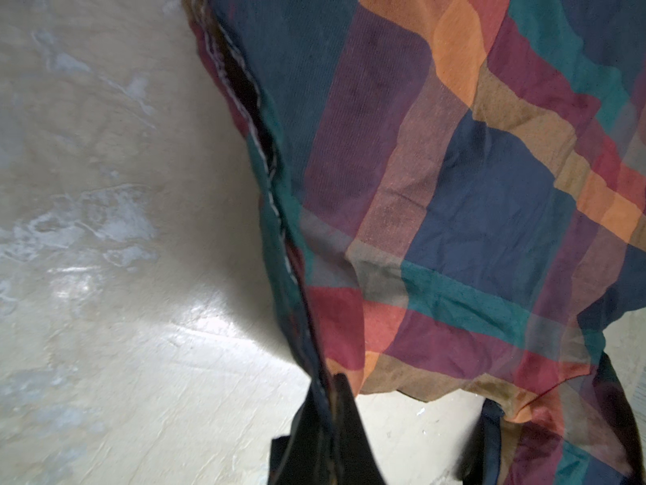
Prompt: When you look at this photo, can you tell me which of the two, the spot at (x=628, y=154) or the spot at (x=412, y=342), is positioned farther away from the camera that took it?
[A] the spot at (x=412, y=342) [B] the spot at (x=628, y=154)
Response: B

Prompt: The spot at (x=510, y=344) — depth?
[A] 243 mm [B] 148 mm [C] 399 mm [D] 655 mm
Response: A

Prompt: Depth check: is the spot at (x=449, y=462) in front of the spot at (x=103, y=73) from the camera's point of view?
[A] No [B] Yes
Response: A

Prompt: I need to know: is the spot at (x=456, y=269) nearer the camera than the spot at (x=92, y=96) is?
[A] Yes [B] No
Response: B

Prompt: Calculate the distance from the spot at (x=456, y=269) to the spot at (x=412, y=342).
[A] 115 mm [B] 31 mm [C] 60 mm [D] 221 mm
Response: C

